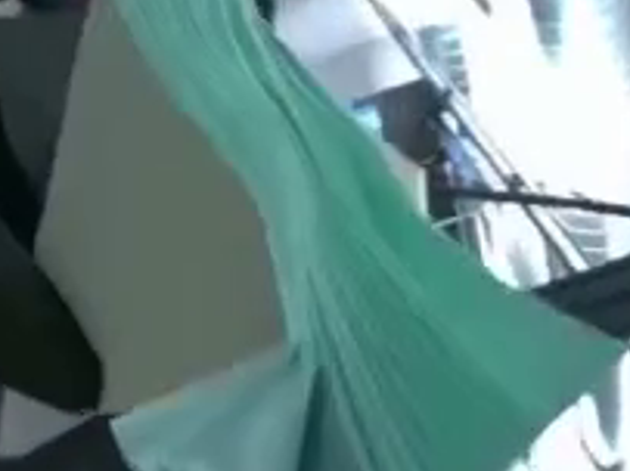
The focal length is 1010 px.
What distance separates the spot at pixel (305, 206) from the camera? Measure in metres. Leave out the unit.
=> 0.131
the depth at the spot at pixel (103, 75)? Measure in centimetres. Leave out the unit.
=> 14.9
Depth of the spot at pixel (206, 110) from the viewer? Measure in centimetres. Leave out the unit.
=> 13.7
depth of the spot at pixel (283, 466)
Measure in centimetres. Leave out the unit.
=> 12.0
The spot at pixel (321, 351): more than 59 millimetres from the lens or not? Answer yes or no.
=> Yes.
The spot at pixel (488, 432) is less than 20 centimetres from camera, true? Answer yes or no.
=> Yes.
